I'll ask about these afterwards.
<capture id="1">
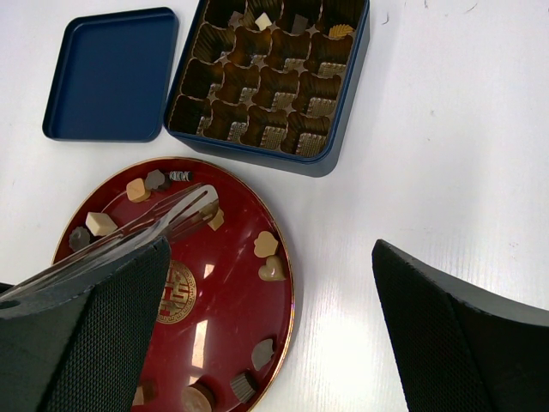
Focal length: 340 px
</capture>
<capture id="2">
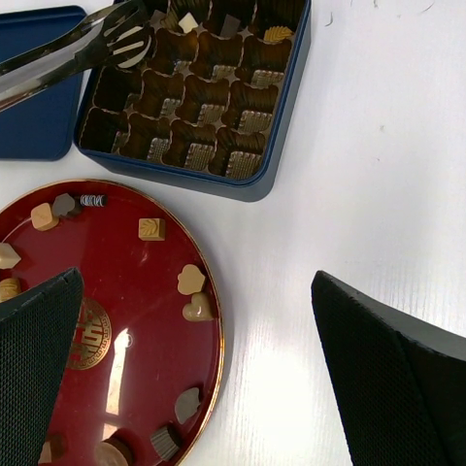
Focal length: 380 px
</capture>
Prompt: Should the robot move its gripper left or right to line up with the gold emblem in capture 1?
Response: left

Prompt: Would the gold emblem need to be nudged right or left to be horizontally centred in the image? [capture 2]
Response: right

